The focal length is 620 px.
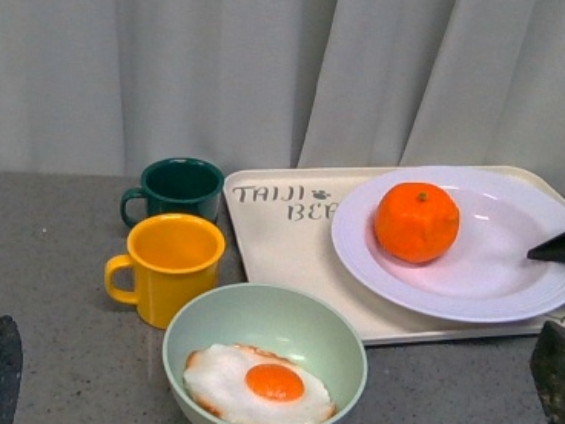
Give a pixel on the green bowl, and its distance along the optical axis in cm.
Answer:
(317,326), 44.9 cm

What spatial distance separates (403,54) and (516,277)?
251 mm

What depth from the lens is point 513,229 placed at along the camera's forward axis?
25.98 inches

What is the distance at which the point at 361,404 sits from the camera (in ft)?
1.47

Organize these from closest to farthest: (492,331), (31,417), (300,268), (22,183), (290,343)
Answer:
(31,417), (290,343), (492,331), (300,268), (22,183)

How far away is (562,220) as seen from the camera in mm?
642

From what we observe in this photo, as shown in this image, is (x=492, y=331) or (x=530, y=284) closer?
(x=492, y=331)

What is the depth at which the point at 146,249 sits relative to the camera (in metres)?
0.49

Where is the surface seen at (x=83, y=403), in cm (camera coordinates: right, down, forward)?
(-13.9, 13.4, 41.2)

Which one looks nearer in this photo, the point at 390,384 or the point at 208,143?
the point at 390,384

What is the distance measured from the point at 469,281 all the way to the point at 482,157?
0.20m

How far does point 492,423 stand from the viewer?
1.476 ft

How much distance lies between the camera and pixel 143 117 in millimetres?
656

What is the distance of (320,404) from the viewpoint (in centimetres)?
41.1

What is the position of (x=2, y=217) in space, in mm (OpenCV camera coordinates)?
(-284, 5, 595)

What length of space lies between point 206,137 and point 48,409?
353 millimetres

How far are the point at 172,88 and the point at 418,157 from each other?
0.29 metres

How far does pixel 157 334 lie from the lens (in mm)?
481
